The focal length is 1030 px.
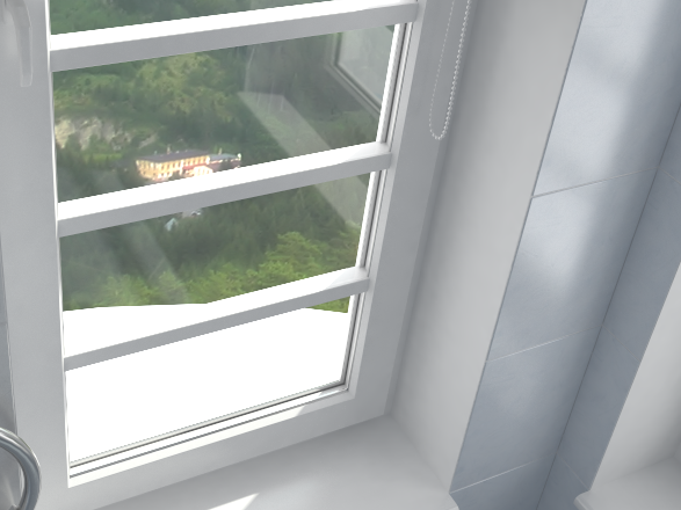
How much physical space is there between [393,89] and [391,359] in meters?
0.58

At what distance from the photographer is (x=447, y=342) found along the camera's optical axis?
5.93ft

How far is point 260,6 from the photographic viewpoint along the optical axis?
133 cm

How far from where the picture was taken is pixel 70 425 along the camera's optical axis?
1.63m

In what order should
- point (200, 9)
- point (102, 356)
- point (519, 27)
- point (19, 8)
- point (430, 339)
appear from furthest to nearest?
1. point (430, 339)
2. point (102, 356)
3. point (519, 27)
4. point (200, 9)
5. point (19, 8)

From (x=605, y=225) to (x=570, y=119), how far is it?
0.26 metres

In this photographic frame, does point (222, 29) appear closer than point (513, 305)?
Yes

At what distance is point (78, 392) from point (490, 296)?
664 millimetres

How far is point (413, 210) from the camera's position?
1693 mm

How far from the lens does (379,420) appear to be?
2039 mm

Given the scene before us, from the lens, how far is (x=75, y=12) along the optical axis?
3.96ft

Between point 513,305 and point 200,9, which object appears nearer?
point 200,9

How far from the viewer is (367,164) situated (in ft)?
5.22

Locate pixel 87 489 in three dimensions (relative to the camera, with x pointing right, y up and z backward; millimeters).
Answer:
(-419, -388, -1716)

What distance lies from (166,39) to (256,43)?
0.43 feet

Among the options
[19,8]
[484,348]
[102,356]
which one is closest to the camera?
[19,8]

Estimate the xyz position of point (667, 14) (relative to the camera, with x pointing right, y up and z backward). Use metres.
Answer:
(0.45, 0.33, -1.42)

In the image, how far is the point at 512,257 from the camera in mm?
1584

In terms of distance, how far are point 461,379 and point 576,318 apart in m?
0.22

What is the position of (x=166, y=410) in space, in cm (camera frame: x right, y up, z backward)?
(-29, -26, -172)

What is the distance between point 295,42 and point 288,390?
27.5 inches

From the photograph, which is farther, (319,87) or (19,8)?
(319,87)

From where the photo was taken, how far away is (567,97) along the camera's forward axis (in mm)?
1420
